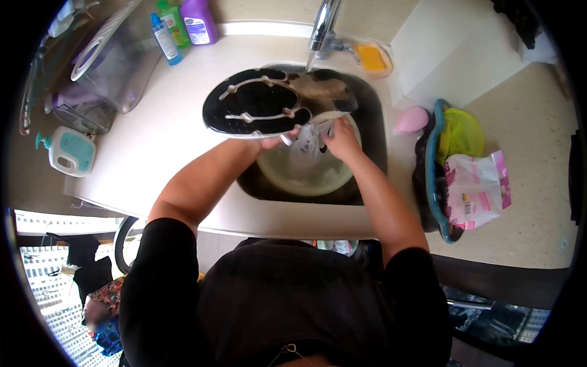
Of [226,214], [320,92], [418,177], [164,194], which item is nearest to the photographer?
[164,194]

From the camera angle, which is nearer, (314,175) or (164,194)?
(164,194)

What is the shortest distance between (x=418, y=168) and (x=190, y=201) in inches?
20.33

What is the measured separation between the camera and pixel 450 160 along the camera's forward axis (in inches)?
14.07

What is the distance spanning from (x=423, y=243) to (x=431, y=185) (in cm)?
14.9

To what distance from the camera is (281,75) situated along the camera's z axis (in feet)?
0.84

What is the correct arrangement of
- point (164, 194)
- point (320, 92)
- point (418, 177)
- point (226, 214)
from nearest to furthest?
point (164, 194), point (320, 92), point (226, 214), point (418, 177)

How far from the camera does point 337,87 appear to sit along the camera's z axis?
0.32 m

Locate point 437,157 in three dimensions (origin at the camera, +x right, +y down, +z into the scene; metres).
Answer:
(0.391, -0.053, 0.413)

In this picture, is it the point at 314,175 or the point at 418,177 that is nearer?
the point at 418,177

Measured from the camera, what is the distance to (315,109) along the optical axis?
266mm

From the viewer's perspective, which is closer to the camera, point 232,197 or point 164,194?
point 164,194

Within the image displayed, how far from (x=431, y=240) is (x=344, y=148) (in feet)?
1.54

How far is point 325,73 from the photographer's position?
307mm

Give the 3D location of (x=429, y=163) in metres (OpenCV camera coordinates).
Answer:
(0.302, -0.031, 0.346)

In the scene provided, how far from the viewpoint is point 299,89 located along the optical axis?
26.3 cm

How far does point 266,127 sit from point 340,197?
0.43 metres

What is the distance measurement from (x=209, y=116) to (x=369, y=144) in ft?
1.53

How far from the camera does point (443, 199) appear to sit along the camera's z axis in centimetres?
35.7

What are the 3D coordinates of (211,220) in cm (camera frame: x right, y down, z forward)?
(-18.3, 9.4, 36.9)

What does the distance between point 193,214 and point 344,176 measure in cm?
42.3

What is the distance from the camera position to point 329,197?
599mm

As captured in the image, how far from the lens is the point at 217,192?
0.29 m
